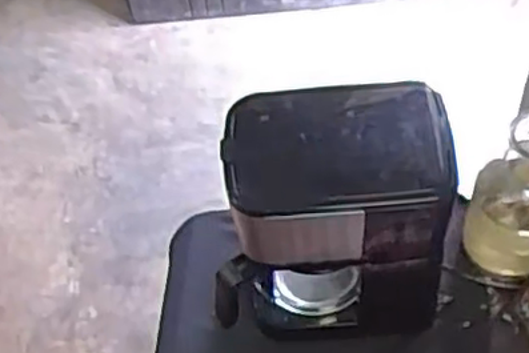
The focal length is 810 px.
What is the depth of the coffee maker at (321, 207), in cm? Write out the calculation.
Endpoints: (336, 86), (336, 329)
Real size: about 24.0 cm
Size in pixels = 329 - 86 = 243 px
Distance = focal length * real size / size in pixels = 810 * 24.0 / 243 = 80.0 cm
